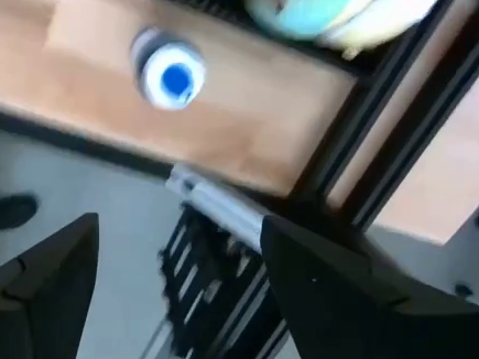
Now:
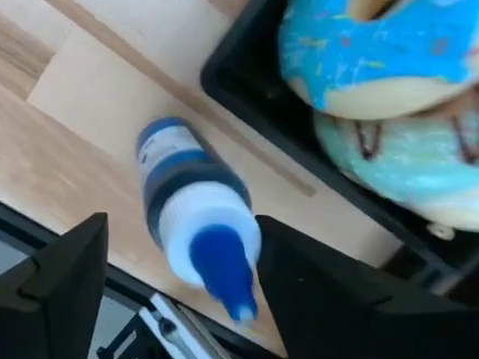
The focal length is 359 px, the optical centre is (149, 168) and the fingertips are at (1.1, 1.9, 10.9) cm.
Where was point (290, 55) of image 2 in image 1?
out of view
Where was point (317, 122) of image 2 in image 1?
[246, 1]
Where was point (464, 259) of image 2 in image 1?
[373, 69]
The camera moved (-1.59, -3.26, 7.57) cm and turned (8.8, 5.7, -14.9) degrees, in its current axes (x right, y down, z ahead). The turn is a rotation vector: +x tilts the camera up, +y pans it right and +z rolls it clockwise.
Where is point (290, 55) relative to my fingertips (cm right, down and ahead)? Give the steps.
In image 1: out of view, so can't triangulate
Estimated depth ≈ 13.9 cm
Right of the camera = (x - centre x) × depth / focal length = (290 - 149) × 13.9 / 359 = 5.5 cm
Down from the camera = (y - centre y) × depth / focal length = (55 - 168) × 13.9 / 359 = -4.4 cm
Offset = (right, down, depth) - fingertips = (5.5, -4.4, 13.9) - (1.1, 1.9, 10.9) = (4.4, -6.3, 3.0) cm
Between the fingers? no
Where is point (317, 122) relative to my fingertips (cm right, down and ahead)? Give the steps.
In image 1: (246, 1)
Lens distortion: small
With the camera's turn undone = (246, 1) rotated by (-8.8, -5.7, 14.9) degrees = (235, 90)
Disparity in x = 235 - 317 = -82 px
Pixels from centre = 235 - 149 = 86 px
Depth = (focal length × move right - pixels from centre × move ahead) / disparity = (359 × (-1.59) - 86 × 7.57) / (-82) = (-570.81 - 651.02) / (-82) = -1221.83 / (-82) = 14.9 cm
Right of the camera = (x - centre x) × depth / focal length = (317 - 149) × 14.9 / 359 = 7.0 cm
Down from the camera = (y - centre y) × depth / focal length = (122 - 168) × 14.9 / 359 = -1.9 cm
Offset = (right, down, depth) - fingertips = (7.0, -1.9, 14.9) - (1.1, 1.9, 10.9) = (5.9, -3.8, 4.0) cm
Between the fingers? no
